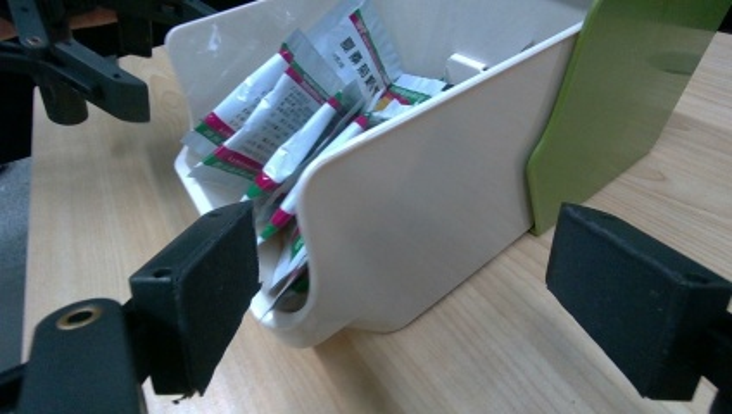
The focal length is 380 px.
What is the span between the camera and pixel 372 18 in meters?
0.210

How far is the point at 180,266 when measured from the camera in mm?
63

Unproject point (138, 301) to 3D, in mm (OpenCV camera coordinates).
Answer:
(-37, 15, 61)

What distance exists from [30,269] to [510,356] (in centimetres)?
27.4

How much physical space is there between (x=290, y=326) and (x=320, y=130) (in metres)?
0.087

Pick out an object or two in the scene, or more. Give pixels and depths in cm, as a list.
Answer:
- sachets [277, 111]: 17.7 cm

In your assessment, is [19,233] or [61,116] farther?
[19,233]

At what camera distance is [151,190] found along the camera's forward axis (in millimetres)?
270

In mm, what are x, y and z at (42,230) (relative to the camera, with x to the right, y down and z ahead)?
(-217, 16, 250)

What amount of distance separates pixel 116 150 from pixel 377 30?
243mm

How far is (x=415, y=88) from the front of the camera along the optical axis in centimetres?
21.6

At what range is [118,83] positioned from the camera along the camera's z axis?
16.3 centimetres

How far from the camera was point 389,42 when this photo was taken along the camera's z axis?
0.226 meters

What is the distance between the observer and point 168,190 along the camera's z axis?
0.268 m

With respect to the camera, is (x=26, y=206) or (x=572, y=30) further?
(x=26, y=206)

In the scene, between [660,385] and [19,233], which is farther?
[19,233]

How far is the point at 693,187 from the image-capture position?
0.727 feet

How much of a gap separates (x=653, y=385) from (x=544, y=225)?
14.0 cm
